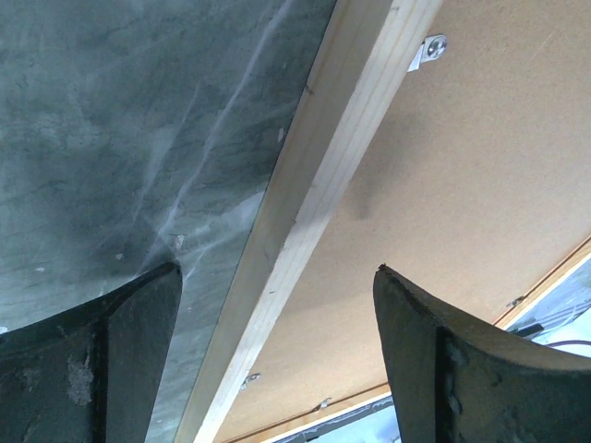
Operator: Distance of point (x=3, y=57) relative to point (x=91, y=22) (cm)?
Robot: 1.9 cm.
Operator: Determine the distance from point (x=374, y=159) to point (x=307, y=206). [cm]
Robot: 3.5 cm.
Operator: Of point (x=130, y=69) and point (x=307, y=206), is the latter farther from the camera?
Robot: Yes.
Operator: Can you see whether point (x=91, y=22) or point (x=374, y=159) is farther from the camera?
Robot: Point (x=374, y=159).
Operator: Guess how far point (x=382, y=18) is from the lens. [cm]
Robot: 9.4 cm.
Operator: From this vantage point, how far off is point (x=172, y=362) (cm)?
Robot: 20.1 cm.
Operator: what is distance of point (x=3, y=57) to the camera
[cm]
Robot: 8.0 cm.
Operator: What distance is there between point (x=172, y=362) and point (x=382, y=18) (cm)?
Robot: 18.0 cm.
